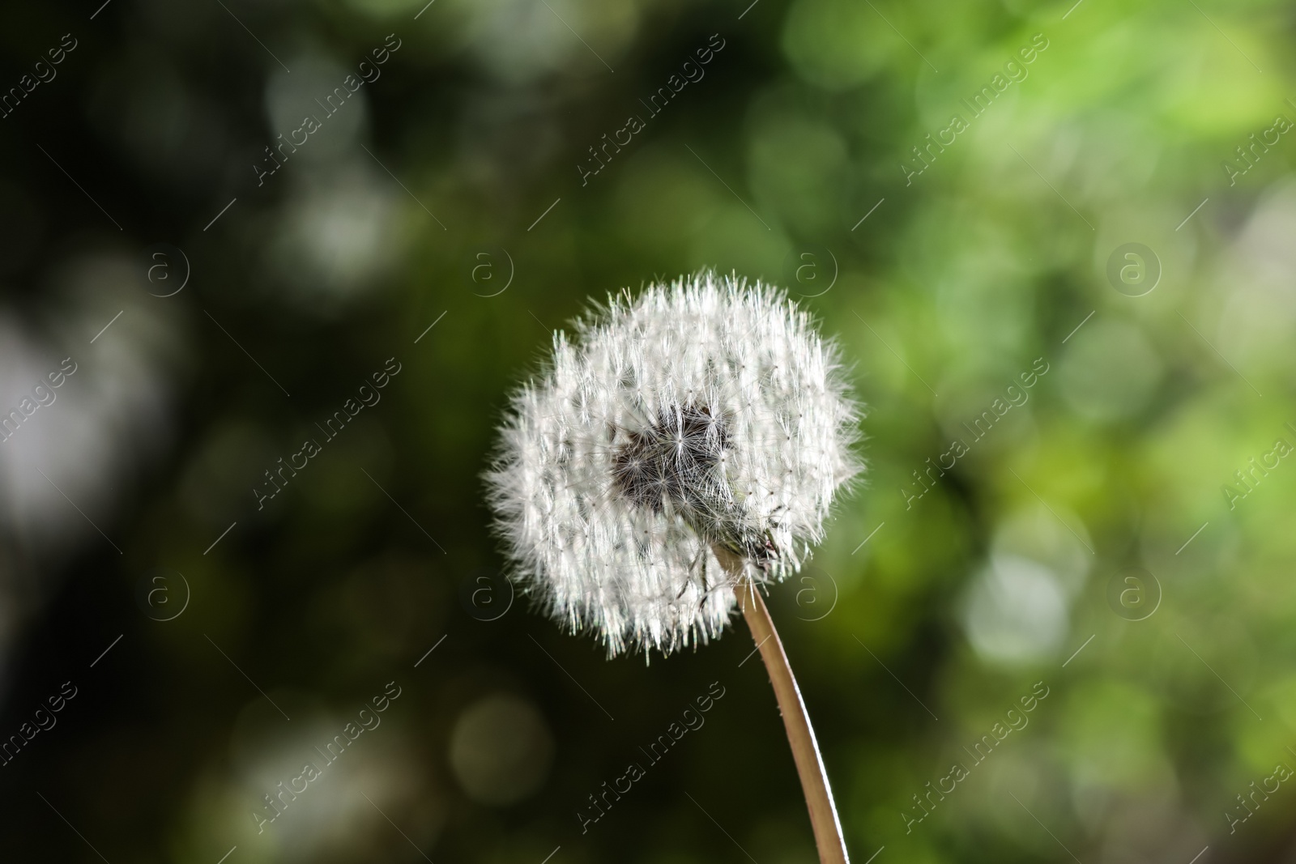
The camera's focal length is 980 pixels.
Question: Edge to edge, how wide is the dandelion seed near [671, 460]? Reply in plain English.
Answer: Around 0.04 m, I'd say.

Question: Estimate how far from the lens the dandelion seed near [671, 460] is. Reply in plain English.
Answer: 0.10 m.

